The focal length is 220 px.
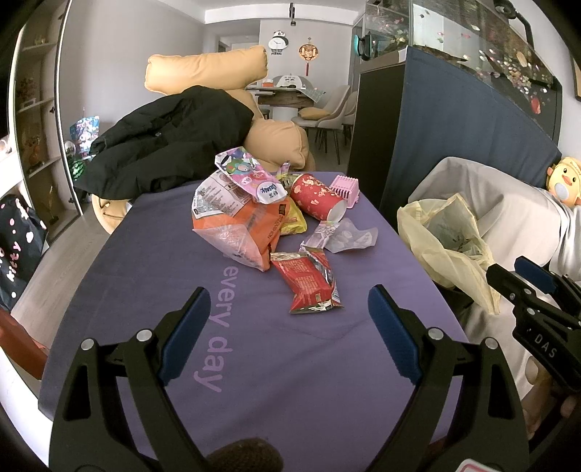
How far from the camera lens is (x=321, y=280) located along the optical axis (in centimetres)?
23.5

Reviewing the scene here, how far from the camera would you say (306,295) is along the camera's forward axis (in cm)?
22.3

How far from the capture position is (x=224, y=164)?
0.301 metres

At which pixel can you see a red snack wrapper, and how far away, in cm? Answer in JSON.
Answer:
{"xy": [308, 287], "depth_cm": 22.8}

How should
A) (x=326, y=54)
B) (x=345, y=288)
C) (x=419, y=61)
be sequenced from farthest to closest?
(x=326, y=54), (x=419, y=61), (x=345, y=288)

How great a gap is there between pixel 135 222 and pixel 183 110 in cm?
52.5

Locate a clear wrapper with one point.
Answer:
(345, 238)

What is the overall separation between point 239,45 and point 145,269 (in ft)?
17.624

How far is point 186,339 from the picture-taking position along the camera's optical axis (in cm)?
7.7

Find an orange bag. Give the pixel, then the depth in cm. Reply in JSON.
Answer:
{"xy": [240, 229], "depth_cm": 25.9}

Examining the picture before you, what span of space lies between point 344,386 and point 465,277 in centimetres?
23.7

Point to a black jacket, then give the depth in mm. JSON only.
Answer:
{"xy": [163, 142], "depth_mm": 577}

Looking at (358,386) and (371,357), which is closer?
(358,386)

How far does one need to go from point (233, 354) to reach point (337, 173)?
504 millimetres

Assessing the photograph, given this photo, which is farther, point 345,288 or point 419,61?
point 419,61

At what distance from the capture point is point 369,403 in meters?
0.145

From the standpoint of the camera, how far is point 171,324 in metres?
0.073

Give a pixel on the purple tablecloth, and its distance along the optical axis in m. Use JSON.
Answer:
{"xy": [291, 363], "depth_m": 0.183}

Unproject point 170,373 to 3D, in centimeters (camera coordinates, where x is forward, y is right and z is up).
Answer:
(5.8, -4.1, -4.9)

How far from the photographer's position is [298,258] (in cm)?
26.7

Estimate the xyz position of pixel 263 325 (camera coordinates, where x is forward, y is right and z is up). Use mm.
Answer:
(217, -26, -98)

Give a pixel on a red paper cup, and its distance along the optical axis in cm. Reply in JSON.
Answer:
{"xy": [317, 198], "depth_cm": 34.8}

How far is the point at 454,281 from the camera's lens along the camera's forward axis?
25.3 cm
